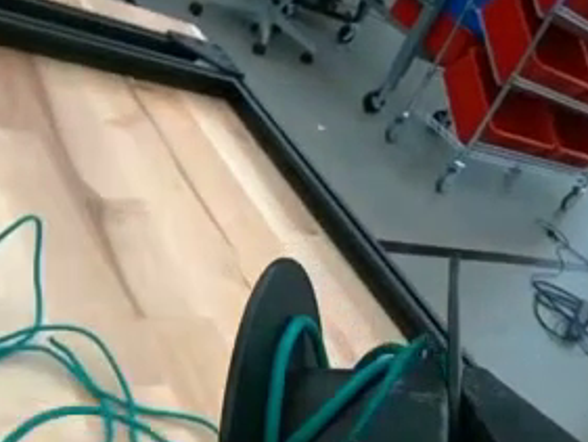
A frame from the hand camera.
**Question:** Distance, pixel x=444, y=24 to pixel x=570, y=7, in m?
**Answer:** 0.73 metres.

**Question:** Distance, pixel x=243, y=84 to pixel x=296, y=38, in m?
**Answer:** 3.11 metres.

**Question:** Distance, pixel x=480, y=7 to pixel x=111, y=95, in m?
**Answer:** 2.93 metres.

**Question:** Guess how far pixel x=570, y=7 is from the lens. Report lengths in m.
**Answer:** 2.76 metres.

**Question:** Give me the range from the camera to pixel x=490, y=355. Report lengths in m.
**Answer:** 2.05 metres.

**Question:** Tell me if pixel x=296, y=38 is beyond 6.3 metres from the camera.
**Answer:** No.

